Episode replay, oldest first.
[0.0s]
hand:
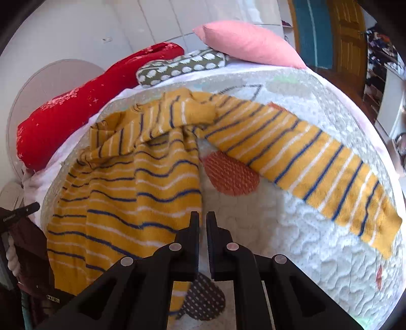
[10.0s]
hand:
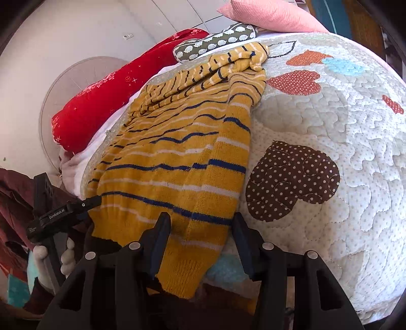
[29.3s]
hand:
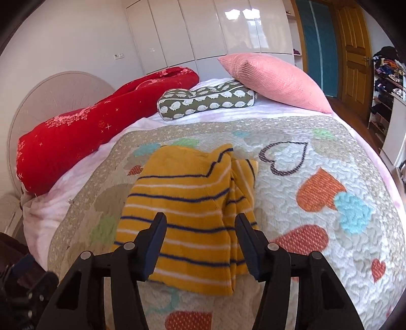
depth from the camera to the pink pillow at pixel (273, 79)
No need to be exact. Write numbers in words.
thirty-six centimetres
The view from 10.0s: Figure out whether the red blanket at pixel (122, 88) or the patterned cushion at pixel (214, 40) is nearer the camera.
the patterned cushion
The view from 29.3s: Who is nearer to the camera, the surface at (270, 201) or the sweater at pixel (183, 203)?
the sweater at pixel (183, 203)
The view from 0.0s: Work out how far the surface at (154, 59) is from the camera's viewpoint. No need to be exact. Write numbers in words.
seventy-eight centimetres
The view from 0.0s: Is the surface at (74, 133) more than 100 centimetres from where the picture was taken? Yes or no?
no
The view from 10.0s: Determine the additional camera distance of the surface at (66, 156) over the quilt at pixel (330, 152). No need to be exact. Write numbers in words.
fifty-five centimetres
